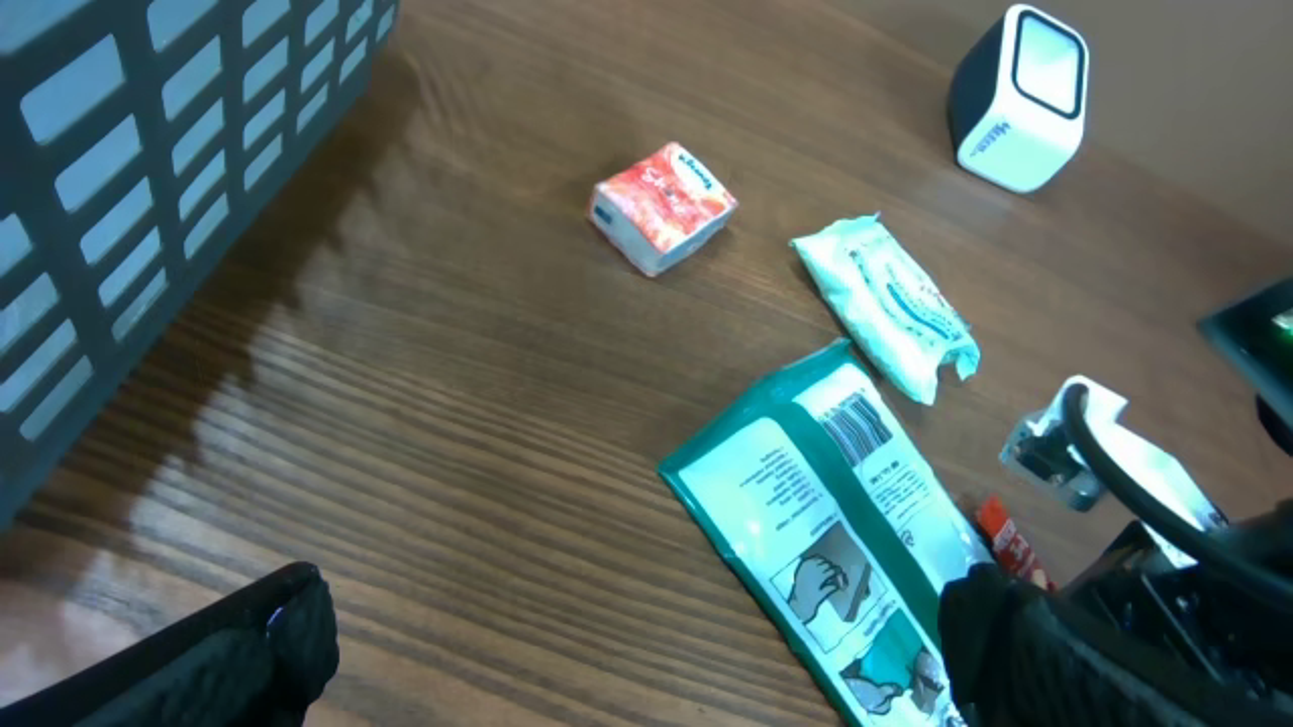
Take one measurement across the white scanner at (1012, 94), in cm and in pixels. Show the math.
True span ≈ 11.9 cm
Edge pixels: (957, 67), (1084, 130)
Span in the image = √((1084 − 957)² + (130 − 67)²) = 142 px
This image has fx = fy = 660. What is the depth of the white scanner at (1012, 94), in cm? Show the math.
Depth = focal length × true span / span in the image = 660 × 11.9 / 142 = 55.3 cm
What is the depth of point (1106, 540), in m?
0.397
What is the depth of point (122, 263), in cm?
20.0
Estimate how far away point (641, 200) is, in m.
0.350
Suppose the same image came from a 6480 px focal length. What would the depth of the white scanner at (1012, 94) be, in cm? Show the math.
Depth = focal length × true span / span in the image = 6480 × 11.9 / 142 = 543.0 cm
